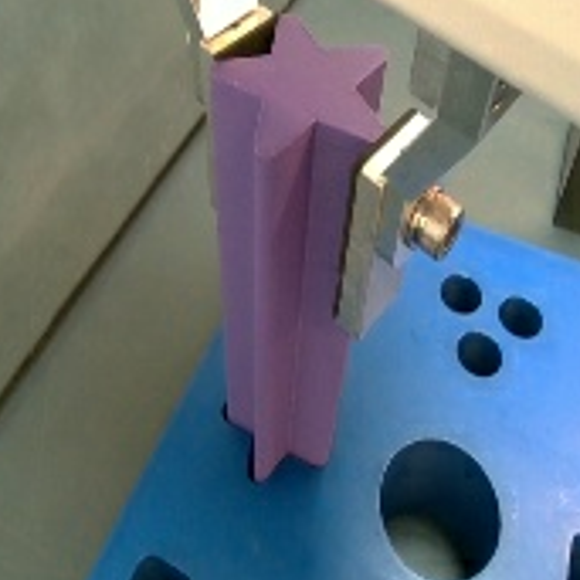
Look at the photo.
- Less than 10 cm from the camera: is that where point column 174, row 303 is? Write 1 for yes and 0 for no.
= 0
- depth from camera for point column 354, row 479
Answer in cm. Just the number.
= 20.4
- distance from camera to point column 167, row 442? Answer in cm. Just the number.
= 21.4
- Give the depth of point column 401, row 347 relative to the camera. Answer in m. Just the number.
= 0.236
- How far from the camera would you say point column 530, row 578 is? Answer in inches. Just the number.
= 7.2
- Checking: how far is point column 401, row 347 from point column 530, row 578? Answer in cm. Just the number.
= 8.5
